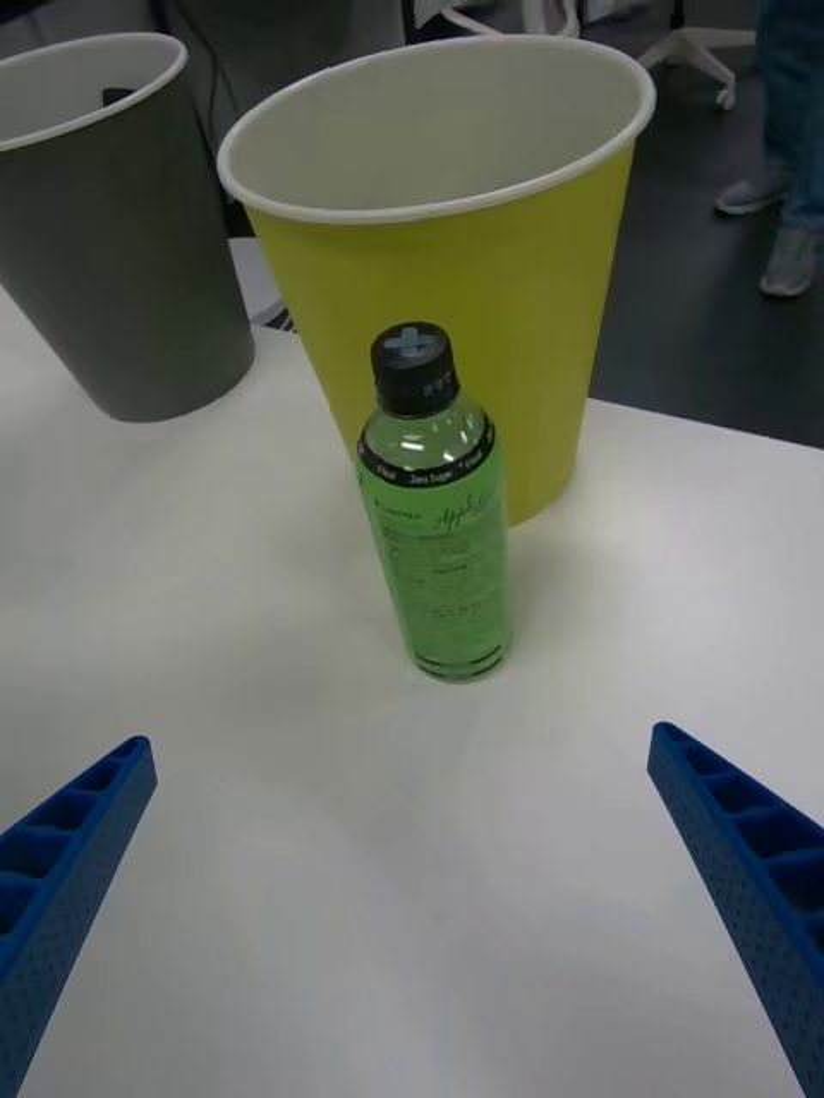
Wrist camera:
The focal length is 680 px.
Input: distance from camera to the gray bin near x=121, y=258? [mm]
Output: 462 mm
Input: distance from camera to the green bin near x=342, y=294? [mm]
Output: 307 mm
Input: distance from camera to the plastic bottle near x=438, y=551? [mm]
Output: 287 mm
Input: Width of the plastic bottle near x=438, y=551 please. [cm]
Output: 5.7 cm
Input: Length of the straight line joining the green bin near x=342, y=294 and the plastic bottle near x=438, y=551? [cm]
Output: 12.6 cm
